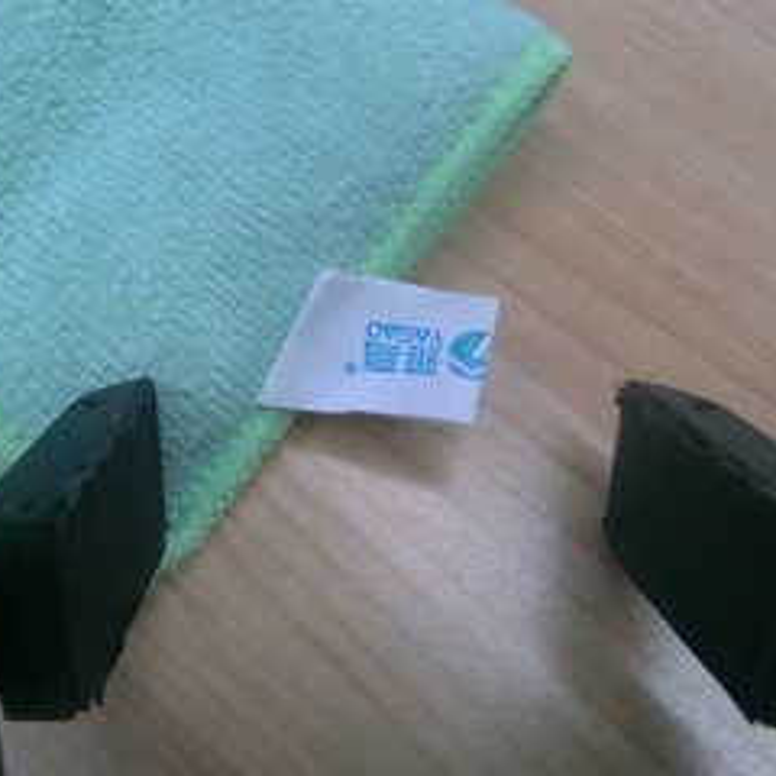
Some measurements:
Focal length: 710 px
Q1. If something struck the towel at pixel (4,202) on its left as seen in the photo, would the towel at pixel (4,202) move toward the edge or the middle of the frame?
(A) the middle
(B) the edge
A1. A

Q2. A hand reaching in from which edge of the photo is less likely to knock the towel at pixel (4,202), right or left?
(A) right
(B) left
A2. A

